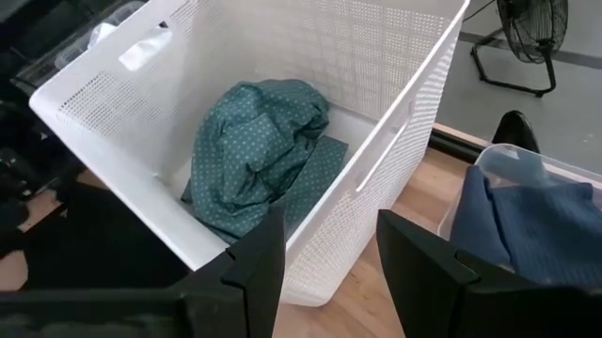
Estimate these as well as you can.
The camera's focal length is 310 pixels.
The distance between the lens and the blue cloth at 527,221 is 29 centimetres.
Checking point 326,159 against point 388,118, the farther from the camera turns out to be point 326,159.
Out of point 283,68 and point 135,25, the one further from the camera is point 283,68.
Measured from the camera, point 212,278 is 6 centimetres away.
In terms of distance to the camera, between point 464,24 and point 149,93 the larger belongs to point 464,24.
